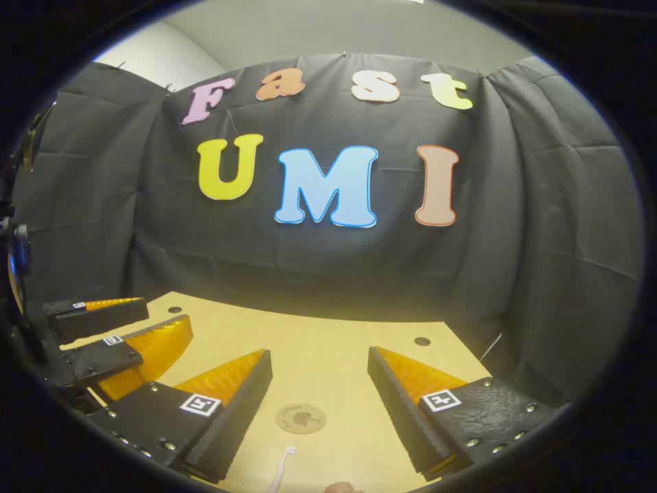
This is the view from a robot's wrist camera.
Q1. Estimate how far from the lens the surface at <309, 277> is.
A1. Roughly 72.8 cm.

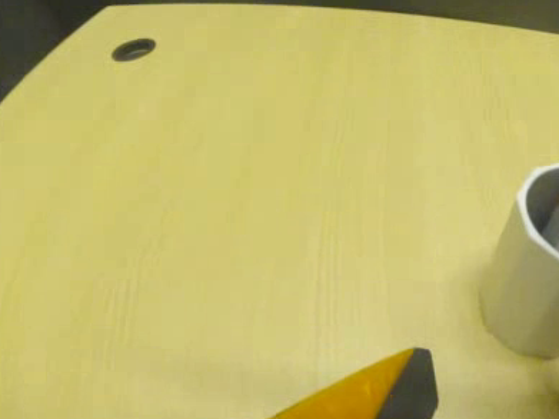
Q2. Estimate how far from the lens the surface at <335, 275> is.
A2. Roughly 30.9 cm.

